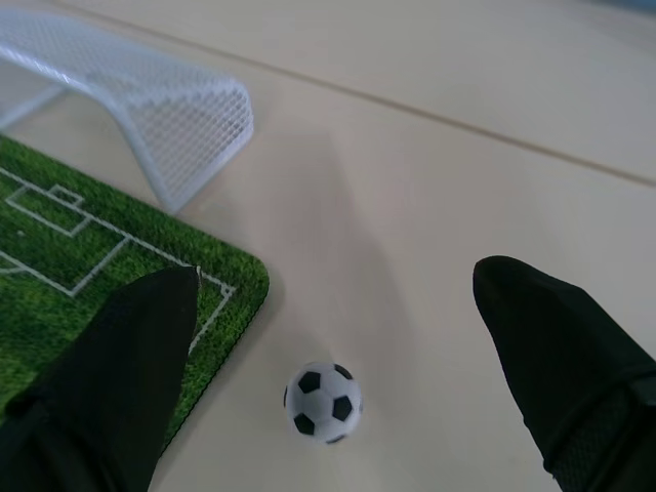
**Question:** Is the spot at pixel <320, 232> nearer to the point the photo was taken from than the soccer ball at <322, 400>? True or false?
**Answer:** False

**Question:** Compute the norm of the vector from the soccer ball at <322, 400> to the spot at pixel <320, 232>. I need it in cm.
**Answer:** 8.3 centimetres

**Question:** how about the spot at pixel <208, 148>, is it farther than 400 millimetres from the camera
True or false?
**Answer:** False

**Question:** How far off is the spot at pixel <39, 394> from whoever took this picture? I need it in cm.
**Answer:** 5.7 centimetres

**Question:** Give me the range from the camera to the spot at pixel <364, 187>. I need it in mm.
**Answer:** 199 millimetres

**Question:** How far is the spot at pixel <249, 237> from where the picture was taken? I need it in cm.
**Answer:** 18.2 centimetres

